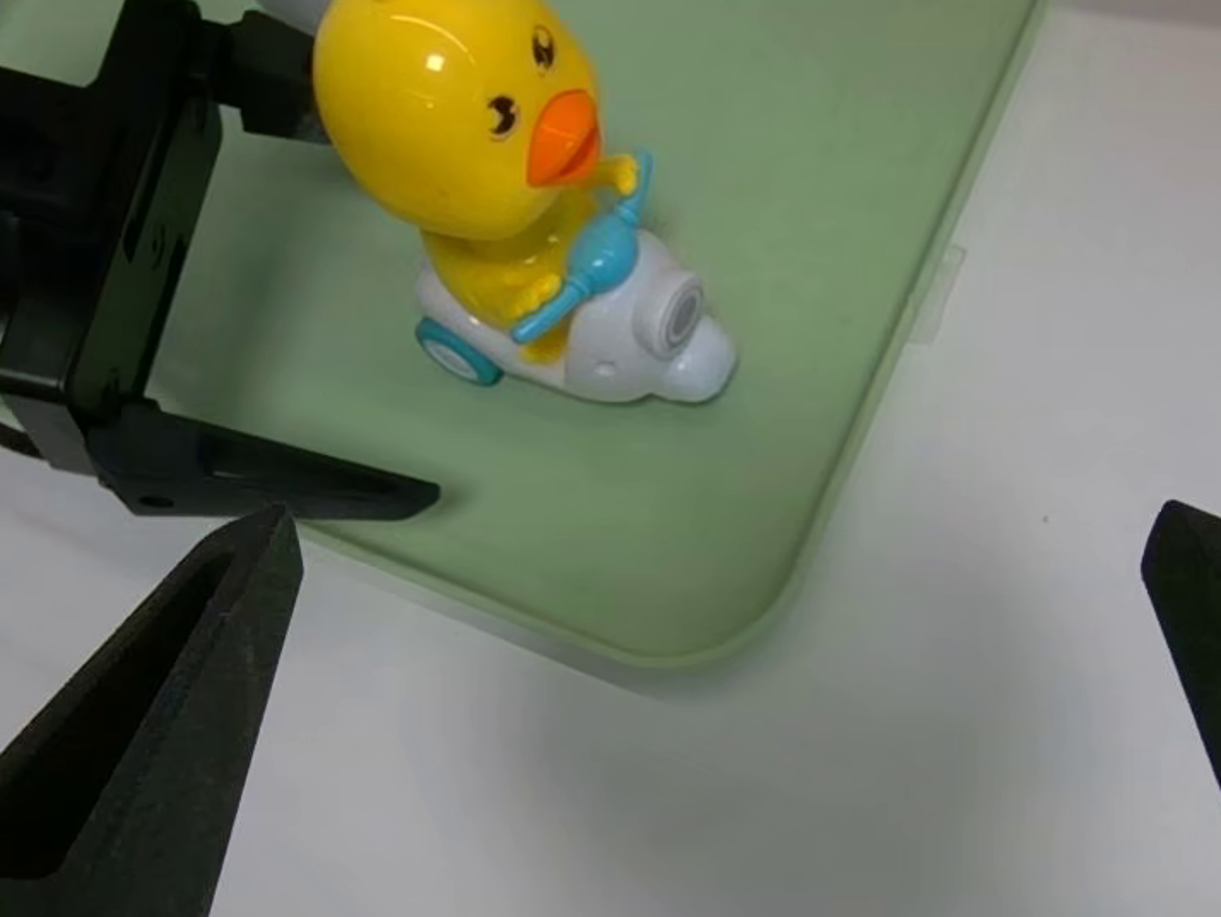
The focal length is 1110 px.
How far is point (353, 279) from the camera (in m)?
0.338
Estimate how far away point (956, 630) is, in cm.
26.0
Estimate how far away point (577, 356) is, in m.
0.277
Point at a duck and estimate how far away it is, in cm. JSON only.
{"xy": [450, 64], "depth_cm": 21.3}
